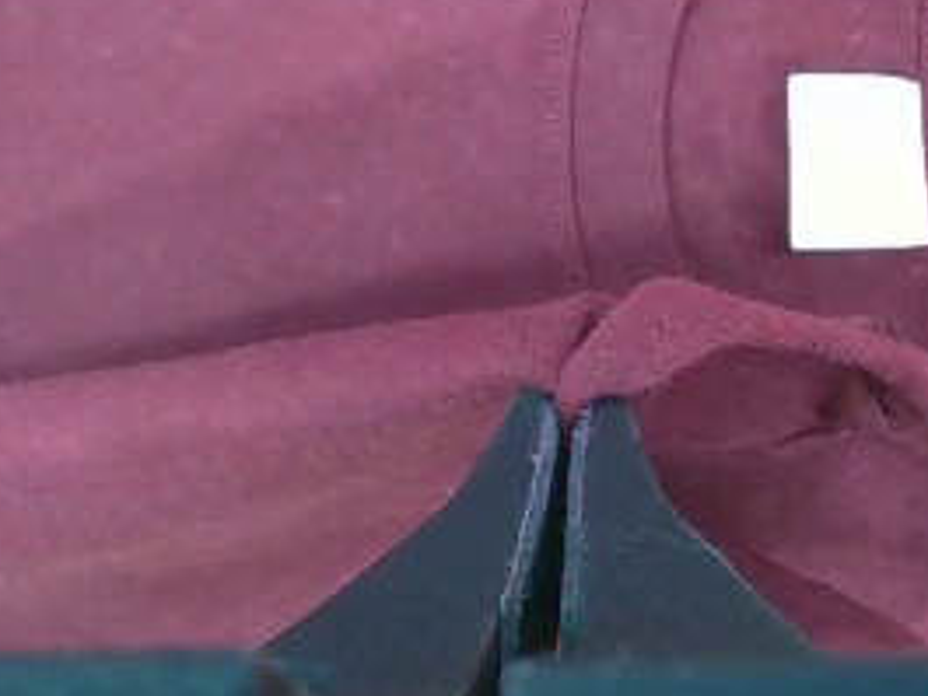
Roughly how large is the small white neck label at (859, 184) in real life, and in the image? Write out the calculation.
Real size ≈ 3.3 cm
Edge pixels: (859, 75), (859, 250)
Apparent size = 250 − 75 = 175 px
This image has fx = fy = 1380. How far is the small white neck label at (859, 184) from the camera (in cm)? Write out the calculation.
Distance = focal length × real size ÷ apparent size = 1380 × 3.3 ÷ 175 = 26.0 cm
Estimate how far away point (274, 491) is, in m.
0.25
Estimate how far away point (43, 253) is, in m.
0.27
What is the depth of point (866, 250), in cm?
26.1
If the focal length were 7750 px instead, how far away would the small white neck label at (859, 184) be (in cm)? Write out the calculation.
Distance = focal length × real size ÷ apparent size = 7750 × 3.3 ÷ 175 = 146.1 cm
